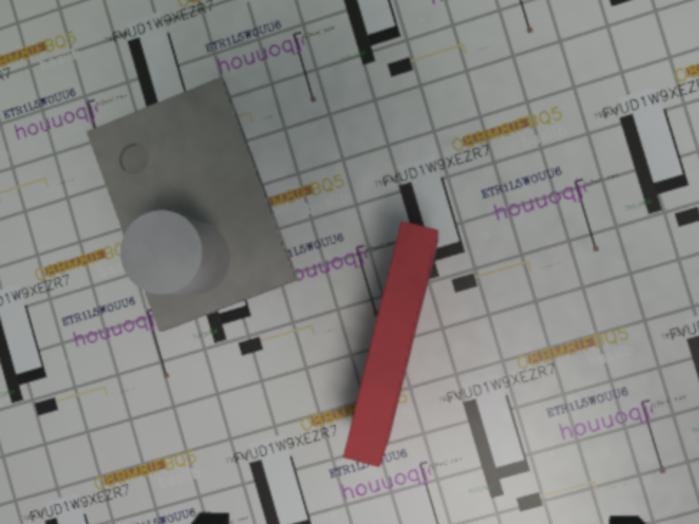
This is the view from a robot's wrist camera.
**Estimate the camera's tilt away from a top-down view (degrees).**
8°

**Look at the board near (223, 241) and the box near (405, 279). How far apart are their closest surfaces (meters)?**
0.070 metres

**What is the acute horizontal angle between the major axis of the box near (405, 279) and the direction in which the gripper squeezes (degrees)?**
77°

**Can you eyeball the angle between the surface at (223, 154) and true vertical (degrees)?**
90°

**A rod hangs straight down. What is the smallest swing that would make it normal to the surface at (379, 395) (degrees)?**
0°

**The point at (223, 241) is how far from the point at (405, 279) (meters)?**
0.152 metres

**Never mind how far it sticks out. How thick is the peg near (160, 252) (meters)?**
0.055 metres

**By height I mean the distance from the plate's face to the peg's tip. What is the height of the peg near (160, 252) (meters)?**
0.059 metres

